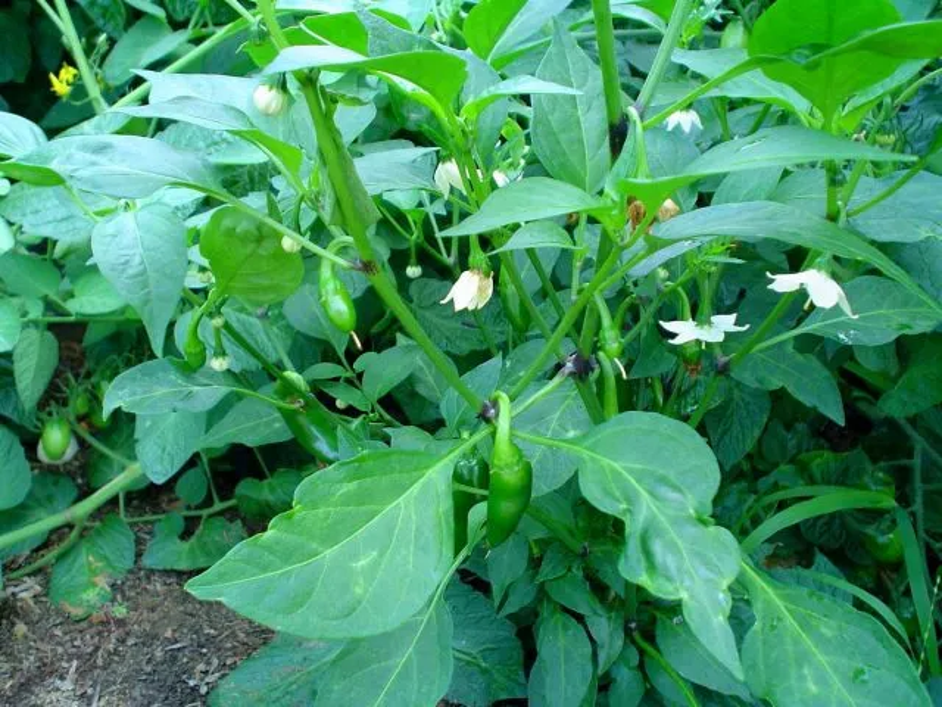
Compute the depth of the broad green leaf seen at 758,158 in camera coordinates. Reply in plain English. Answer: In this image, the depth of the broad green leaf seen at 758,158 is roughly 0.422 m.
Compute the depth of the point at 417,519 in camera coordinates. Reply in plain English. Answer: In this image, the depth of the point at 417,519 is roughly 0.462 m.
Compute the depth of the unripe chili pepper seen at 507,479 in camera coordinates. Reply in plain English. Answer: In this image, the depth of the unripe chili pepper seen at 507,479 is roughly 0.455 m.
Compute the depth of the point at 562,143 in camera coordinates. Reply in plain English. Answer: In this image, the depth of the point at 562,143 is roughly 0.501 m.
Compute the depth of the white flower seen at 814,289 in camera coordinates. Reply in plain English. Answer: In this image, the depth of the white flower seen at 814,289 is roughly 0.504 m.
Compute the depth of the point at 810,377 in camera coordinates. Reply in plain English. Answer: In this image, the depth of the point at 810,377 is roughly 0.619 m.
